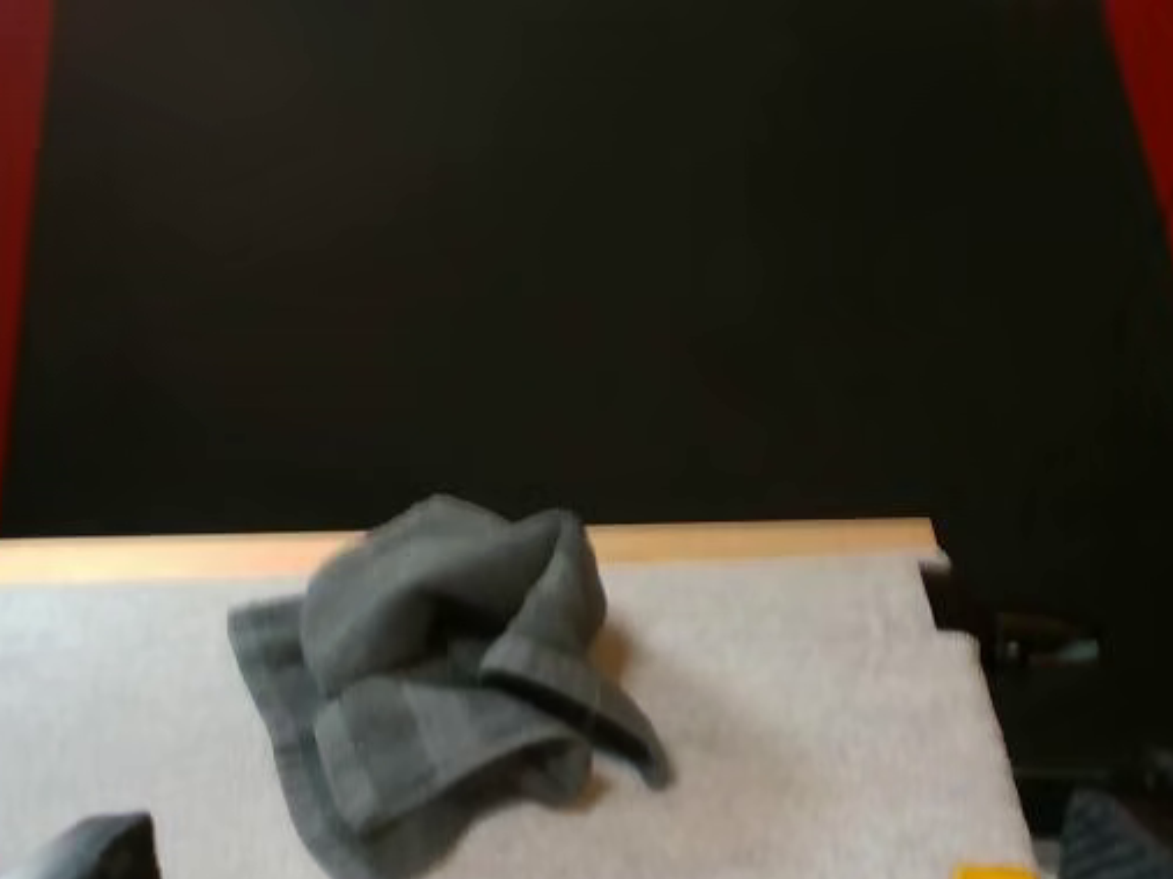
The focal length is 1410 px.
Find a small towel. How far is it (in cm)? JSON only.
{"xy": [425, 689], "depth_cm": 69.3}
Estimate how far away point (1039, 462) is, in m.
1.363
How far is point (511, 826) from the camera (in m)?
0.681
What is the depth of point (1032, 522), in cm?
139.7
